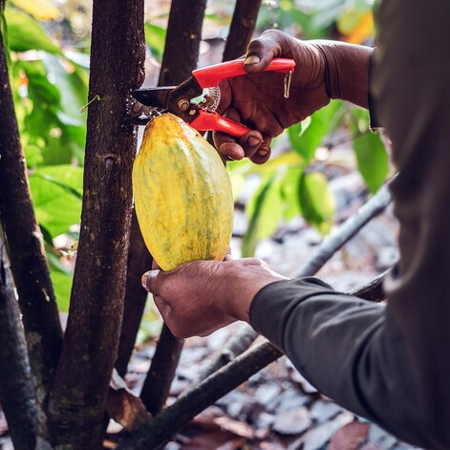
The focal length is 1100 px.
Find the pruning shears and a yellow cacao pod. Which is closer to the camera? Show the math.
Pruning shears: at (203, 96), depth ≈ 141.9 cm
Yellow cacao pod: at (181, 194), depth ≈ 125.3 cm
Depths: 125.3 < 141.9
Answer: yellow cacao pod
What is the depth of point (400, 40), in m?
0.971
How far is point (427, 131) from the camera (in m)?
0.966
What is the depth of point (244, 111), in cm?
149.3
